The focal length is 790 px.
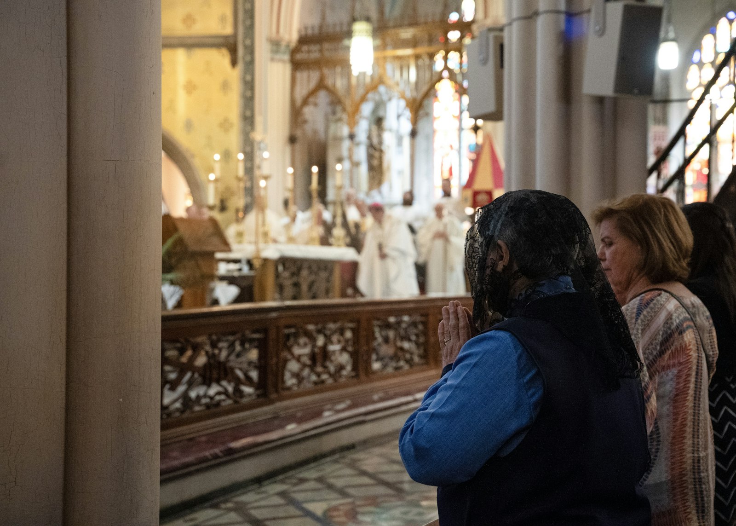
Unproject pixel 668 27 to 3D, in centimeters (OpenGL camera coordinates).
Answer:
(500, 391, -1306)

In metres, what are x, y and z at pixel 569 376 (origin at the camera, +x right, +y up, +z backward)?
(0.33, -0.19, -1.29)

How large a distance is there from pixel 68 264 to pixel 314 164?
39.1 ft

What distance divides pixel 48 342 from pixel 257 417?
2.97 meters

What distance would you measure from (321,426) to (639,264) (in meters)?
2.99

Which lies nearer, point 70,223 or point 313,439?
point 70,223

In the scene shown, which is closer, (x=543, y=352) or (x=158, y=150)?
(x=543, y=352)

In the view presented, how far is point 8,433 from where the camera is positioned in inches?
70.9

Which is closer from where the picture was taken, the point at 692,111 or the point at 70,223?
the point at 70,223

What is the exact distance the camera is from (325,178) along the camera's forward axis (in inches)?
551

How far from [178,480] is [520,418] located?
9.49ft

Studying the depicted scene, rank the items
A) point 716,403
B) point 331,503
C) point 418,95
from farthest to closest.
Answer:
point 418,95 > point 331,503 > point 716,403

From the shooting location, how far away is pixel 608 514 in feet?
4.44

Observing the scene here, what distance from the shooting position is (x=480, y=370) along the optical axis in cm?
130

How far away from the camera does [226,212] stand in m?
13.0

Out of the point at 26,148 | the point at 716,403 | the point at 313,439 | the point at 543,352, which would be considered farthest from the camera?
the point at 313,439

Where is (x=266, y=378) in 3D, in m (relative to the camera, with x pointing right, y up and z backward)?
(-0.64, -0.72, -4.90)

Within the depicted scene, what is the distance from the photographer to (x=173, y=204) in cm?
1445

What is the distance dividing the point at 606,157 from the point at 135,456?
3277 millimetres

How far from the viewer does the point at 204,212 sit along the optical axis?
9.62 meters

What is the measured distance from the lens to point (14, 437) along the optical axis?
1813 millimetres

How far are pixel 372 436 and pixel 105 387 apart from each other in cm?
351

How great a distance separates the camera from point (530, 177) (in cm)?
462
